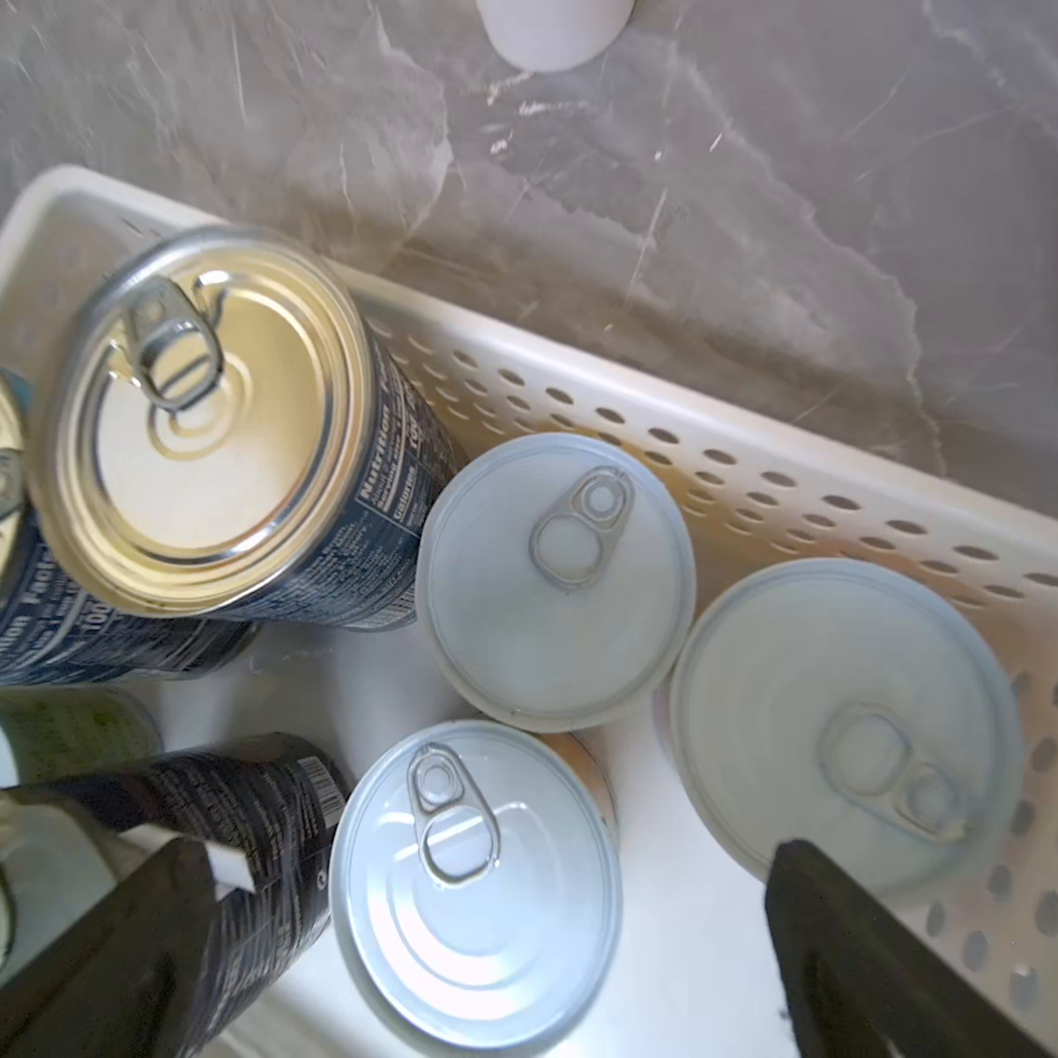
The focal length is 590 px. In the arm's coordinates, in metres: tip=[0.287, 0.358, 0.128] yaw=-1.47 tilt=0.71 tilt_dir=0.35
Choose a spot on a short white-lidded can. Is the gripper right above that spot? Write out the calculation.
Short white-lidded can: at (474, 880)
Where the gripper would land: (528, 800)
Gap right in the image ≈ -0.014 m
Gap up in the image ≈ -0.019 m
Image right, in the arm's axes = (cos(yaw), sin(yaw)) = (cos(-1.47), sin(-1.47)) = (0.101, -0.995)
Image up, in the arm's axes = (-sin(yaw), cos(yaw)) = (0.995, 0.101)
Move = gap right * image right + gap up * image up = -0.014 * (0.101, -0.995) + (-0.019) * (0.995, 0.101) = (-0.020, 0.012) m
New position = tip + move = (0.287, 0.358) + (-0.020, 0.012) = (0.267, 0.370) m
Distance to move = sqrt((-0.020)^2 + 0.012^2) = 0.023 m
Lined up (within 0.02 m)? 0.023 >= 0.02, so no
